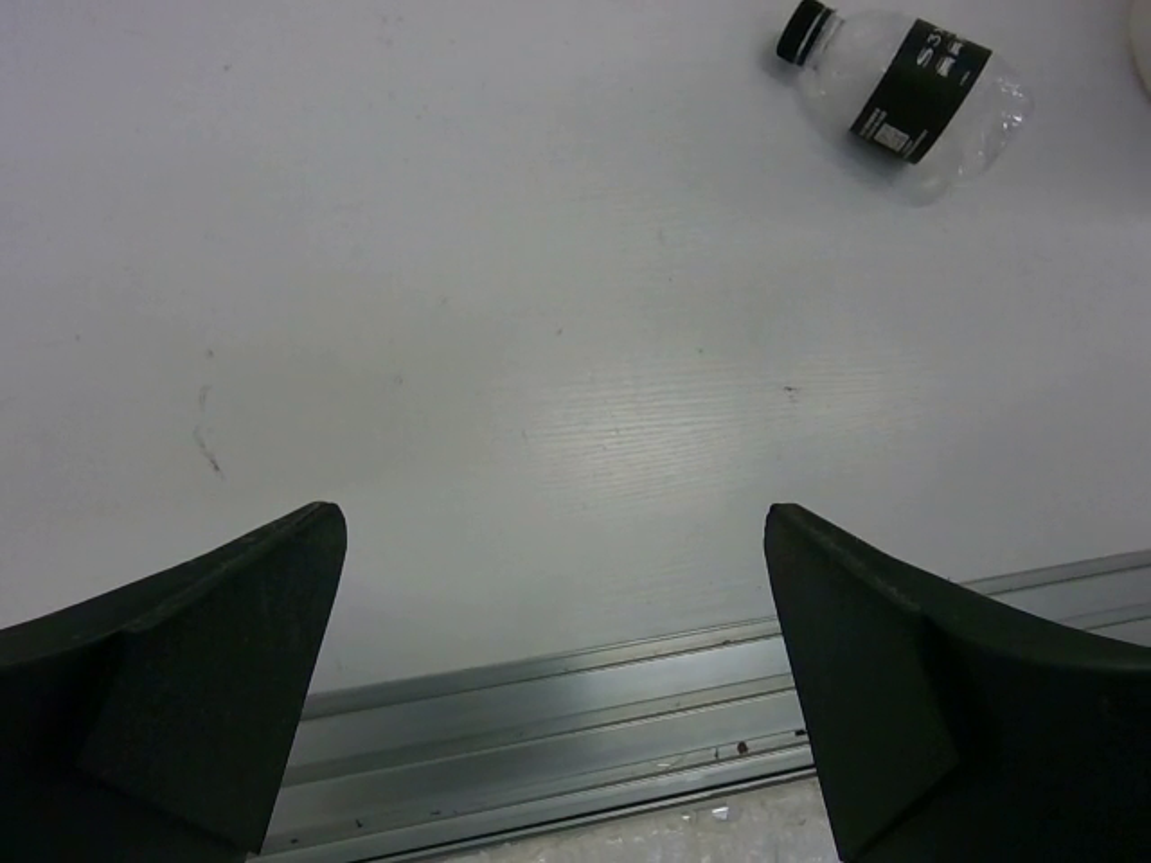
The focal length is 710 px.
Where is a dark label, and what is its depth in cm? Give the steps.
Pixel: (932, 72)
Edges: (887, 71), (955, 112)
Size in the image = sqrt((955 - 887)^2 + (112 - 71)^2) = 79 px
Real size ≈ 4.0 cm
Distance from the camera = focal length * real size / size in the image = 710 * 4.0 / 79 = 35.9 cm
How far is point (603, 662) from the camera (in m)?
0.35
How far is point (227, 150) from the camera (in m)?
0.35
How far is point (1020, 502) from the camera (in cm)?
39.2
